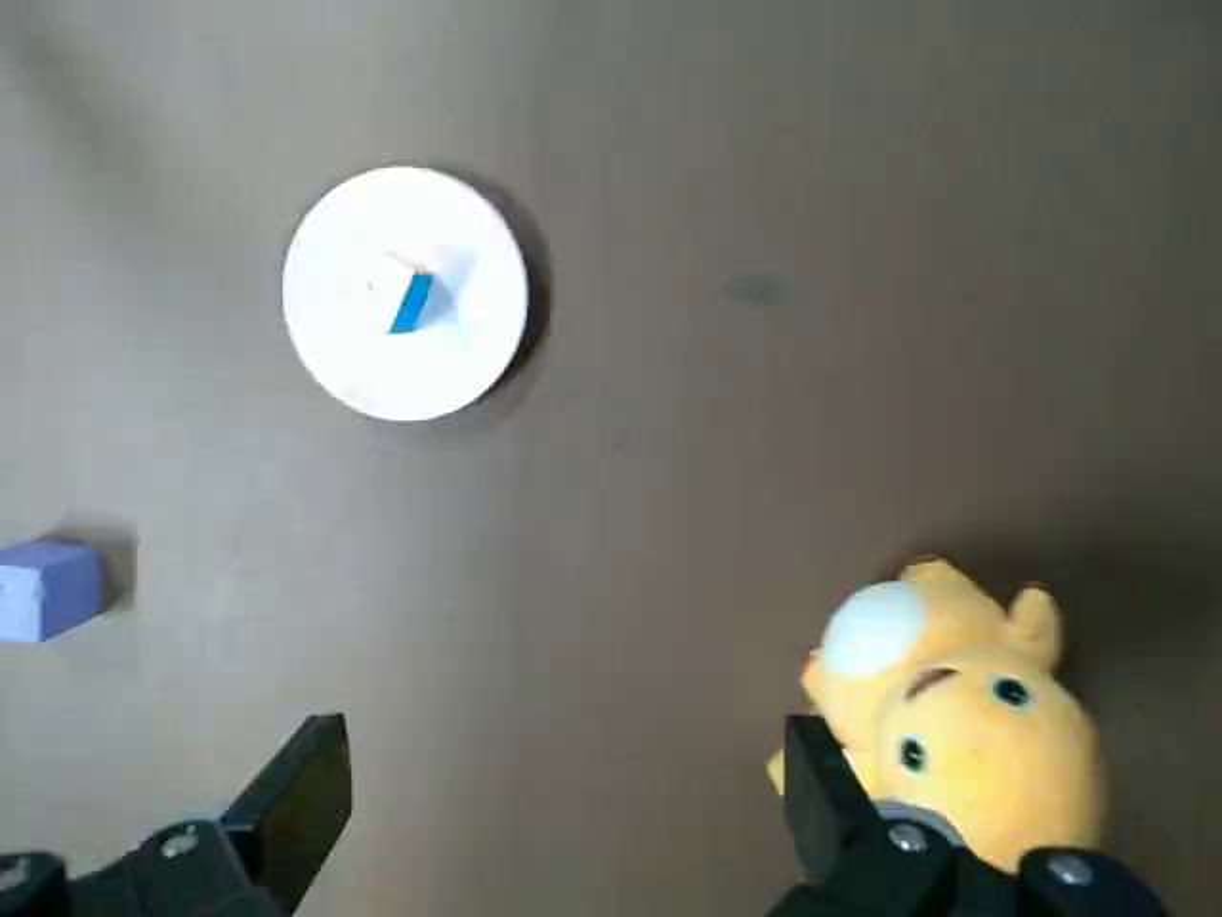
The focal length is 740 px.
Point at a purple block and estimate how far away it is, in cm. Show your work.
Location: (42, 587)
Endpoints: (53, 541), (53, 637)
Apparent span = 637 - 541 = 96 px
Physical span ≈ 8.0 cm
Distance = focal length * physical span / apparent span = 740 * 8.0 / 96 = 61.7 cm
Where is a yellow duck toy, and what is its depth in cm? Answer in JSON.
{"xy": [967, 719], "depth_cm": 37.5}
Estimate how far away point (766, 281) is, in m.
0.549
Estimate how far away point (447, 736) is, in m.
0.620
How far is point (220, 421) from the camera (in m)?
0.594
